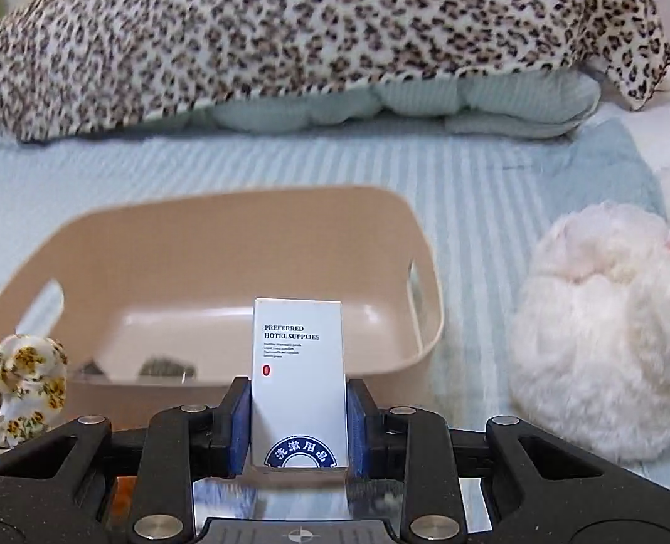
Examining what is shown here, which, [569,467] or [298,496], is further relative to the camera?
[298,496]

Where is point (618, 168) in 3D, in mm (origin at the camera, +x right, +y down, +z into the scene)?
(402, -147, 565)

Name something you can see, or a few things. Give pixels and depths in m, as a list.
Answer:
- beige plastic bin (202, 251): 0.394 m
- leopard-print blanket (303, 25): 0.639 m
- white fluffy plush toy (616, 338): 0.260 m

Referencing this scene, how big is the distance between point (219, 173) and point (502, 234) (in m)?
0.406

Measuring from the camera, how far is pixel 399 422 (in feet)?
0.316

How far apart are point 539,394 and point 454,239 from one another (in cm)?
25.7

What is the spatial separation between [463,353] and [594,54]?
0.624 metres

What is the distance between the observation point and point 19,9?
0.746 m

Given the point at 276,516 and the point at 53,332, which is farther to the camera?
the point at 53,332

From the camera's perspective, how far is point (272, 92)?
70.9cm

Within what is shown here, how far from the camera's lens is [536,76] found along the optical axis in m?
0.636

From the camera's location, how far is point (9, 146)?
2.581 feet

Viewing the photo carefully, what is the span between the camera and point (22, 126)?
773 mm

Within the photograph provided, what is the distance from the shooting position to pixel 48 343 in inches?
7.24

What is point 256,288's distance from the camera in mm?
413

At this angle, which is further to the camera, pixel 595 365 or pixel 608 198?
pixel 608 198

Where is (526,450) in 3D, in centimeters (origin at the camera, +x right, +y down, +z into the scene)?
(3.8, 3.5, 8.3)

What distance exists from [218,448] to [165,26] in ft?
2.533
